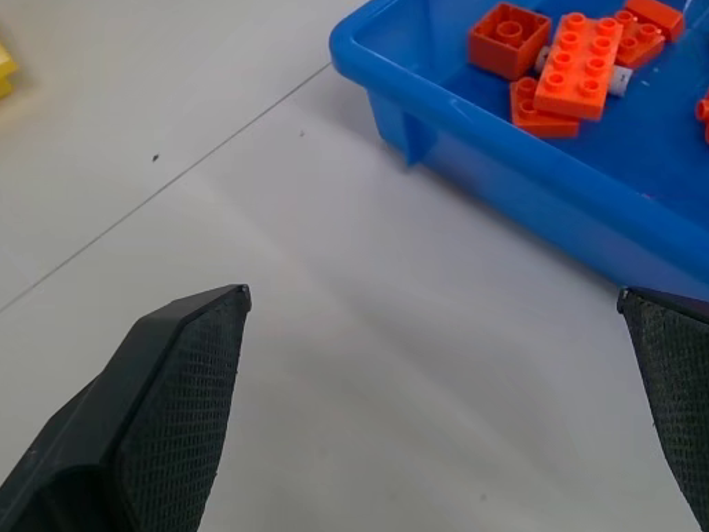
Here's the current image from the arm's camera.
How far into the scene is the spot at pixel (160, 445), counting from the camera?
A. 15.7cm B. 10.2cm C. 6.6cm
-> C
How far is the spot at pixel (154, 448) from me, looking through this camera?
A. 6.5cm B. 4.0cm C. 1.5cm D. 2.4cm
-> A
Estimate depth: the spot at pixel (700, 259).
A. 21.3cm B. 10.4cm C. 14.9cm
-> C
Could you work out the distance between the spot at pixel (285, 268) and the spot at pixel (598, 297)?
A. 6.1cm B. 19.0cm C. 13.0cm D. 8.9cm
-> C
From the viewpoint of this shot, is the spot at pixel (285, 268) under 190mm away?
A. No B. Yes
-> A
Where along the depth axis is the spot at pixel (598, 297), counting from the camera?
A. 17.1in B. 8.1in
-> B
